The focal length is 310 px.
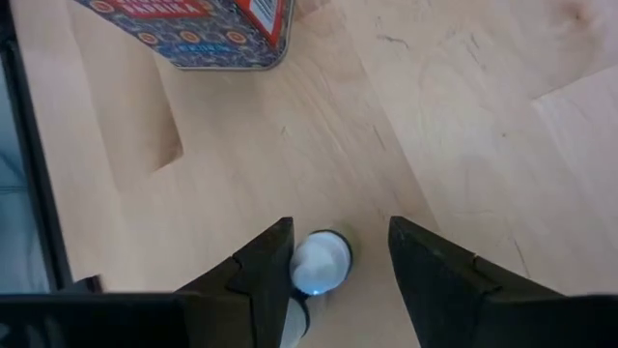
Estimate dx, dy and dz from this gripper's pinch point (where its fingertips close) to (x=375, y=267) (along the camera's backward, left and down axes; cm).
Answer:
(-1.8, -1.6, 1.8)

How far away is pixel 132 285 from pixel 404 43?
6.91 inches

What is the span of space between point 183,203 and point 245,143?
44 millimetres

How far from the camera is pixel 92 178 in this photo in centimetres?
17.4

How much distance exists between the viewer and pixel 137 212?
16.3cm

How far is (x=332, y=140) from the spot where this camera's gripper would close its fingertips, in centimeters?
4.3

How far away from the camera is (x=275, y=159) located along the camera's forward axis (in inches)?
5.60

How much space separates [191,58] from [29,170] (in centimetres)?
13.3

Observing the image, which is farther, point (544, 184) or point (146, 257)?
point (146, 257)

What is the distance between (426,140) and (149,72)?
0.477 feet

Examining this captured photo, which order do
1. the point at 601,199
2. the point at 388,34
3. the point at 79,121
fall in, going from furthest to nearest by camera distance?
the point at 79,121
the point at 388,34
the point at 601,199

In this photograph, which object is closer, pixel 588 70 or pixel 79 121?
pixel 588 70

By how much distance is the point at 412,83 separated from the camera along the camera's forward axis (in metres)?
0.126

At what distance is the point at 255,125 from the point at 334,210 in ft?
0.178

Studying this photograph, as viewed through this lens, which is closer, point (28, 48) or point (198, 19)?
point (198, 19)

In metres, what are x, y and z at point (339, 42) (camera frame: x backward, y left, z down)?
(-0.137, -0.013, -0.059)

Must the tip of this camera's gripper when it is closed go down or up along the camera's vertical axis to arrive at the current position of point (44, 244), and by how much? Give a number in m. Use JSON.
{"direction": "down", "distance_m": 0.021}

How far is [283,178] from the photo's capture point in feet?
0.462

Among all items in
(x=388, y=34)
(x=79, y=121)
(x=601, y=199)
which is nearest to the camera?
(x=601, y=199)

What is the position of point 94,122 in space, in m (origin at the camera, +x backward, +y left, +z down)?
(-0.177, 0.123, -0.031)

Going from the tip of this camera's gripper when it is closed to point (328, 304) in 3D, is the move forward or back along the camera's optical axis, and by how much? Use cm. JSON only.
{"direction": "forward", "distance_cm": 2.2}

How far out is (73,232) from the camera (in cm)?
17.5

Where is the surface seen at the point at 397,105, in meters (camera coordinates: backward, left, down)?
(-0.128, -0.036, -0.029)

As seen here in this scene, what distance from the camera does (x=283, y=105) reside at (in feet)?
0.469

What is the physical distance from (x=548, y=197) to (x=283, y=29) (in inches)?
4.90

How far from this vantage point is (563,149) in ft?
0.361

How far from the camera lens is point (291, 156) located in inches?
5.52
